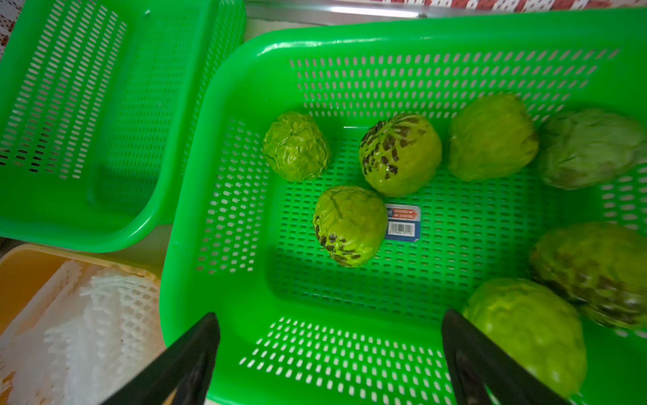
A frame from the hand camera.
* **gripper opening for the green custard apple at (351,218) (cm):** 6.2
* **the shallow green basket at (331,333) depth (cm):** 20.6
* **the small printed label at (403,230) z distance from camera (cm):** 23.2
